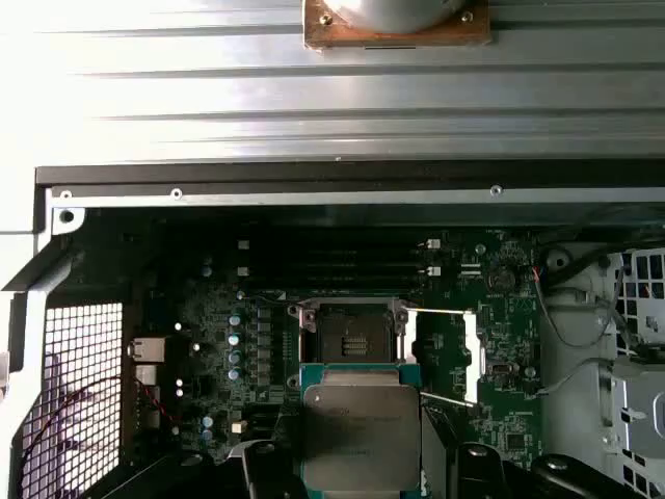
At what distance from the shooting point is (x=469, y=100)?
0.35m

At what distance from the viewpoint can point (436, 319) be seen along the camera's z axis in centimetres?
31.8

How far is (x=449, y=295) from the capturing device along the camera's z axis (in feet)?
1.05

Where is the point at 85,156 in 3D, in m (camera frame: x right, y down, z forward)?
(-0.213, -0.084, 0.350)

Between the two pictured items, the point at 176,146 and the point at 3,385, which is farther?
the point at 176,146

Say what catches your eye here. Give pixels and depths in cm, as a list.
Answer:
- cpu (363, 438): 14.6 cm
- copper-coloured plate (395, 40): 34.9 cm

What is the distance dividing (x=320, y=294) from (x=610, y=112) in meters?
0.29

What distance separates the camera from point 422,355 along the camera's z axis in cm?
31.6

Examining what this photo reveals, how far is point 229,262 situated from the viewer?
32.6 cm

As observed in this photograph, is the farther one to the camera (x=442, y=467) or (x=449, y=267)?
(x=449, y=267)

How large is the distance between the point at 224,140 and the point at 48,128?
6.20 inches

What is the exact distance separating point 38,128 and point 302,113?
23.2cm

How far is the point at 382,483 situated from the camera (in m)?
0.14

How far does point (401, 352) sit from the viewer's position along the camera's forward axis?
1.012ft

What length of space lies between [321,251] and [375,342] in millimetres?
82

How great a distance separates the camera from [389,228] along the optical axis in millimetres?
322

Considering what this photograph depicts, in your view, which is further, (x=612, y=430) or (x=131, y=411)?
(x=612, y=430)

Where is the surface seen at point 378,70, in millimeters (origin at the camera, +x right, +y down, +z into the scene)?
(39, -159, 352)
